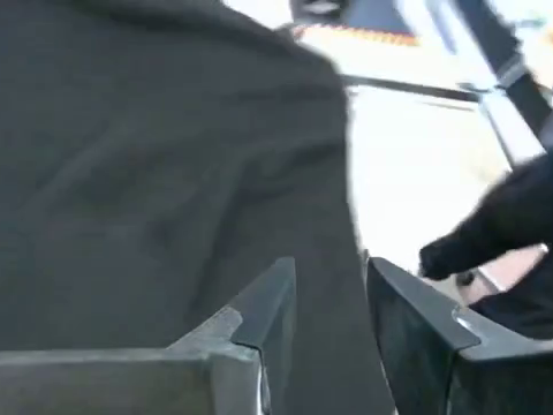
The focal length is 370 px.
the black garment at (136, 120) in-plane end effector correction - left by 5.9 in and up by 0.8 in
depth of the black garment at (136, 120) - 12.7 in
